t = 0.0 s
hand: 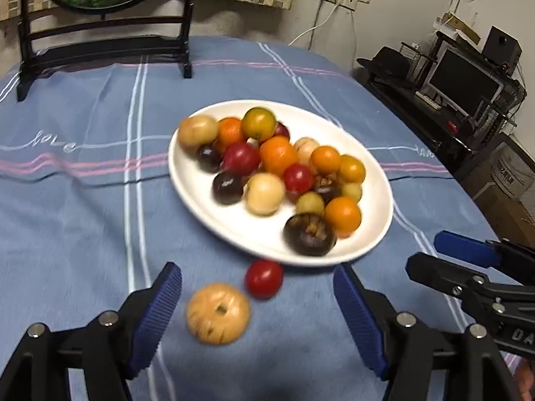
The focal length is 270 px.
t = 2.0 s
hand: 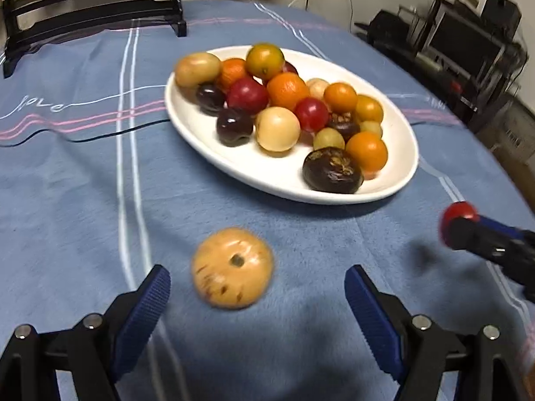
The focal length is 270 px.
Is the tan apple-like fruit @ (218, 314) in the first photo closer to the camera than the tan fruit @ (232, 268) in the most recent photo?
No

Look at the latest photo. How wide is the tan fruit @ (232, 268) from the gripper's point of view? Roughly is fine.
4 centimeters

